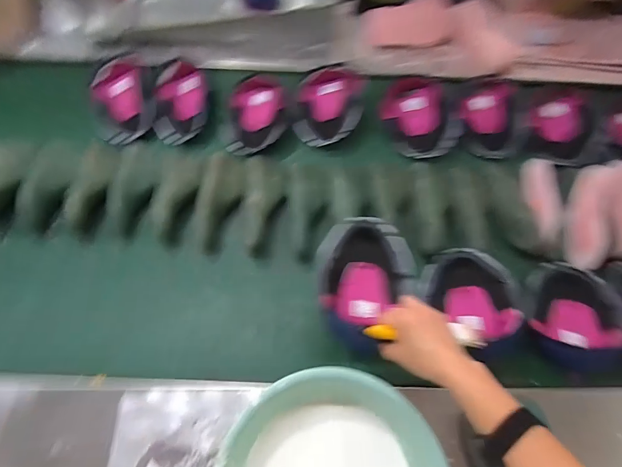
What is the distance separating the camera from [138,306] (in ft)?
2.283

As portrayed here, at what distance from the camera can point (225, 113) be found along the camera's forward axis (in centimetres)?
87.3

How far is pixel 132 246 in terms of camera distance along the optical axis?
2.411ft

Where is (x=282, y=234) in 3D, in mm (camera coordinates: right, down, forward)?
(-60, 3, 749)

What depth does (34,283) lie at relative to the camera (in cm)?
69.5

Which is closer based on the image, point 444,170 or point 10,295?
point 10,295

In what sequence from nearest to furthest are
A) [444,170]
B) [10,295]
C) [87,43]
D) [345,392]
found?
1. [345,392]
2. [10,295]
3. [444,170]
4. [87,43]

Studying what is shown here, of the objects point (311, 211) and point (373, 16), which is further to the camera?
point (373, 16)

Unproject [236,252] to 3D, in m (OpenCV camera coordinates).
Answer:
(-0.153, 0.039, 0.741)

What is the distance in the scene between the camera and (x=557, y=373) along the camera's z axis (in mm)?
658

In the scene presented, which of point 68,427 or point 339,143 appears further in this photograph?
point 339,143

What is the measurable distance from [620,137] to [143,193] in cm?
114.4

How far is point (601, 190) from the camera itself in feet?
2.528

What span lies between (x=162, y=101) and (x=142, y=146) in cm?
13.5

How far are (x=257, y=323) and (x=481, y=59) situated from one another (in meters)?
0.839

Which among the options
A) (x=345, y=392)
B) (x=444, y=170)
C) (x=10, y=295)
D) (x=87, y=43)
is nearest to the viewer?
(x=345, y=392)

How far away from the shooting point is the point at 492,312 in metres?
0.660

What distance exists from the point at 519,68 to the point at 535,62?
38mm

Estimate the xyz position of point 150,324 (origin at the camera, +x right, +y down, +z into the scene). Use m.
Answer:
(-0.304, 0.171, 0.680)

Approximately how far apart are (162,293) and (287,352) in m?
0.270

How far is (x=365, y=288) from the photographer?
0.584 meters

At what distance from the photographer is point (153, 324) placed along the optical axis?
679 mm

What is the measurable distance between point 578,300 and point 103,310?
93.0 centimetres
